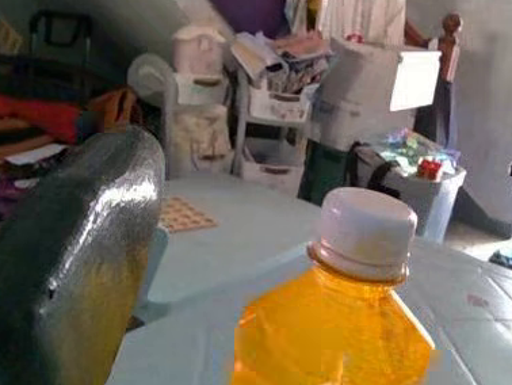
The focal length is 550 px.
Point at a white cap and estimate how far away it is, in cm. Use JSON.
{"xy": [367, 227], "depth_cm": 14.4}
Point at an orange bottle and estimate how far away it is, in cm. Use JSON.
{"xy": [331, 353], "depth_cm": 14.5}
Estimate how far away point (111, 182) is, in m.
0.077
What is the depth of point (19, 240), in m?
0.064
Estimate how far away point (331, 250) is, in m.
0.149
